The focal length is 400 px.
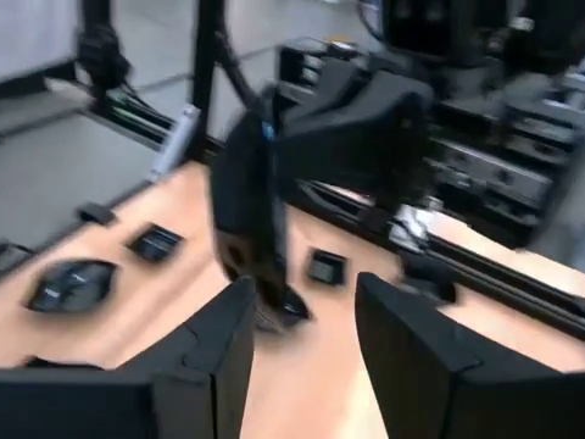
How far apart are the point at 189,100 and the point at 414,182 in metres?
0.581

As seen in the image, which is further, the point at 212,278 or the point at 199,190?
the point at 199,190

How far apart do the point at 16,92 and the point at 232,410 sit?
116.74 inches

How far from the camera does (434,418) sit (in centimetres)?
6.7

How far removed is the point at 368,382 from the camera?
468 mm

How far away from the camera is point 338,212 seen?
0.696 meters

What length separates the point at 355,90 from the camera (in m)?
0.200

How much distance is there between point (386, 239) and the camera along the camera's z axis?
68.2cm

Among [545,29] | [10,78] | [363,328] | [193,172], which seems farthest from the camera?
[10,78]

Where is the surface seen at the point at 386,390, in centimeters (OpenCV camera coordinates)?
(2.0, 3.7, 8.6)

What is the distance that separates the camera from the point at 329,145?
0.585ft

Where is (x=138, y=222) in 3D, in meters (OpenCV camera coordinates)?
(-0.237, 0.005, 0.590)

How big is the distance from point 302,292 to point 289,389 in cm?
15.0

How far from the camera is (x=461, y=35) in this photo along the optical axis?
186 mm

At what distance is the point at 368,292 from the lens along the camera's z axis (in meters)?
0.095

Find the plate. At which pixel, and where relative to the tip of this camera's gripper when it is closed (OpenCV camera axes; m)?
[73, 285], offset (-0.256, 0.058, 0.328)

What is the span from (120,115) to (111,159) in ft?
5.036
